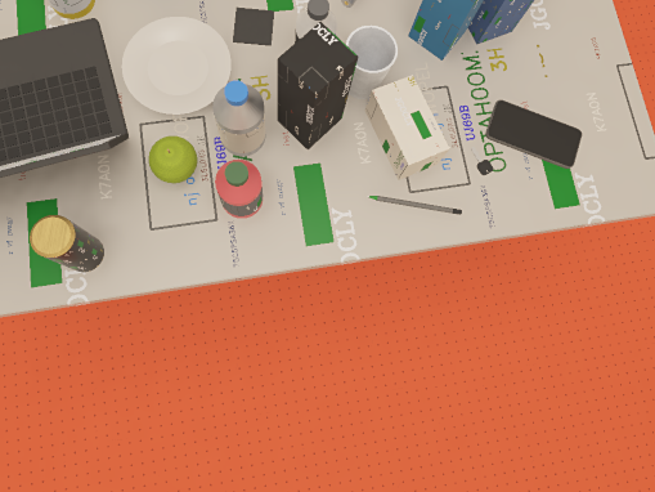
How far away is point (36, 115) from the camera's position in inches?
33.96

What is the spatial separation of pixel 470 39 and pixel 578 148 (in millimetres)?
248

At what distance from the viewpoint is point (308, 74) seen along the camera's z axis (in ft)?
2.324

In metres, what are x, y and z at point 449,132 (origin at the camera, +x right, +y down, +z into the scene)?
(0.193, -0.181, 0.923)

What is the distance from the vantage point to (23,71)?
87.3 centimetres

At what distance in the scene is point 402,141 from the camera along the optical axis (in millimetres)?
835

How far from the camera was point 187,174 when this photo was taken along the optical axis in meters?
0.837

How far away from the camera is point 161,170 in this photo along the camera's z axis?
2.693 feet

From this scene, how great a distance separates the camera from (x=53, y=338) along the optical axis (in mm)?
1670

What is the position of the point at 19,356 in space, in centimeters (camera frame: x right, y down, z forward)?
(-84.9, 30.0, 165.5)

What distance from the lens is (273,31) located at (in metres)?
0.931

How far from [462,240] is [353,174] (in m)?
0.192

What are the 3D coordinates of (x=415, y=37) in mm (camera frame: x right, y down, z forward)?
(142, -337, 939)

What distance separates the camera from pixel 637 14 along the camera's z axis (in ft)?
6.614
